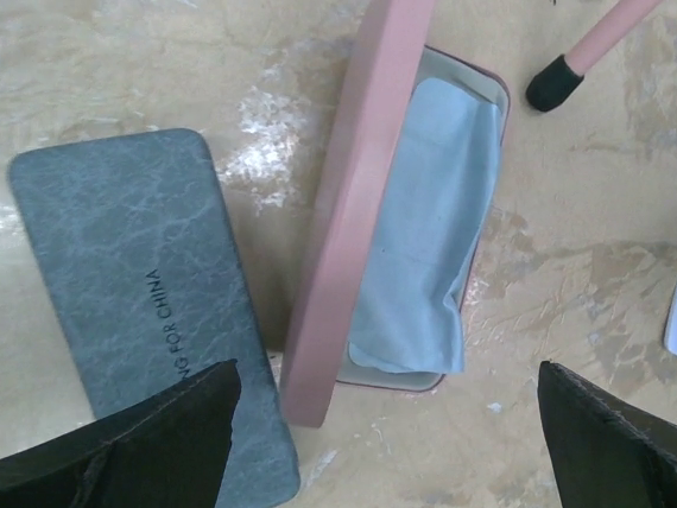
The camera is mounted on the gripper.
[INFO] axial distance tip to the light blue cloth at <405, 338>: 6.6 cm.
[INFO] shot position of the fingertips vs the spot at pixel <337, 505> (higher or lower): Higher.
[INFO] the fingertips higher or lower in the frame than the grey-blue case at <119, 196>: Lower.
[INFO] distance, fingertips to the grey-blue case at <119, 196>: 11.8 cm.
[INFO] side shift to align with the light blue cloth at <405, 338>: 0.3 cm to the right.
